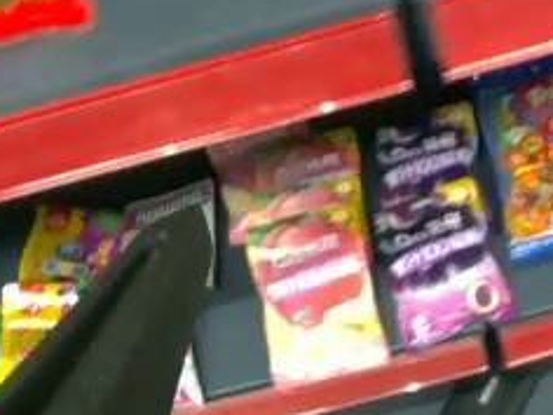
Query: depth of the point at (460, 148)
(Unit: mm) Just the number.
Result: 777
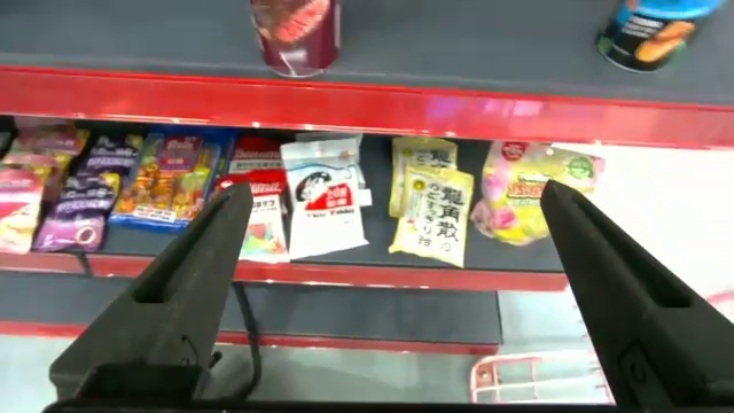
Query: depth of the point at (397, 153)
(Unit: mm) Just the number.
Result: 764
